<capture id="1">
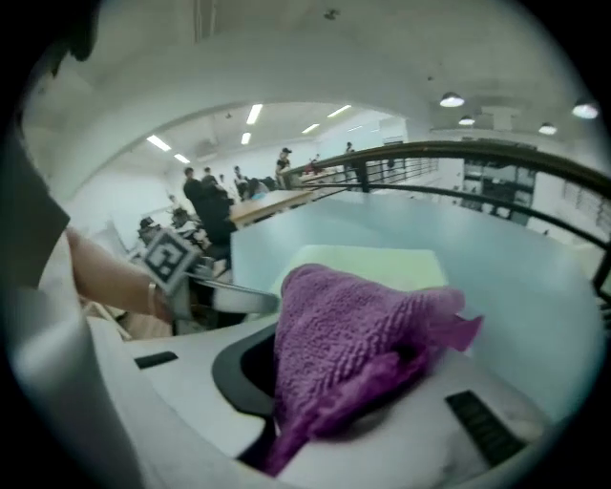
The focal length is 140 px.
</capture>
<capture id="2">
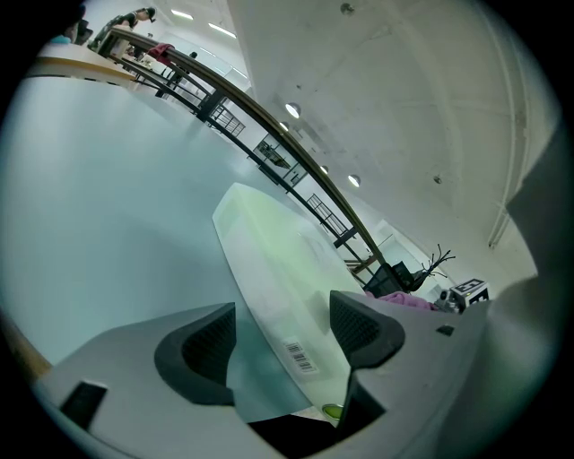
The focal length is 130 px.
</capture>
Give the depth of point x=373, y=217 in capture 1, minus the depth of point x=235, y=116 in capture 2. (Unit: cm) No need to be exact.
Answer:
-390
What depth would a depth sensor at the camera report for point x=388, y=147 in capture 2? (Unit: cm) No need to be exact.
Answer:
307
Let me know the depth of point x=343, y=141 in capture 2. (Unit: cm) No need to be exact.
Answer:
440
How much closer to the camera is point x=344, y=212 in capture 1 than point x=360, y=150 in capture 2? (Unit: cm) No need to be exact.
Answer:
346
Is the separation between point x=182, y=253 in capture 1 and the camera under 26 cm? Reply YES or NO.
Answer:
YES
